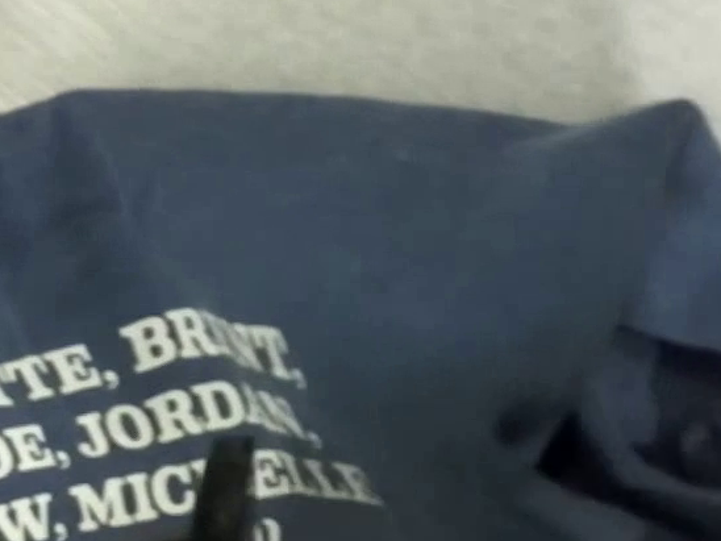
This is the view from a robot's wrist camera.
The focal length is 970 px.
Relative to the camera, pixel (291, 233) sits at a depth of 16.1 cm.
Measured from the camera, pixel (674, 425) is 15.8 cm away.
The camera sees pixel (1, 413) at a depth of 18.9 cm.
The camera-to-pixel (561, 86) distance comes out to 17.3 cm.
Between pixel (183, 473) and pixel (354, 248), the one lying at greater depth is pixel (183, 473).
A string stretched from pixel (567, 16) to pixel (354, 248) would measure 5.5 cm.
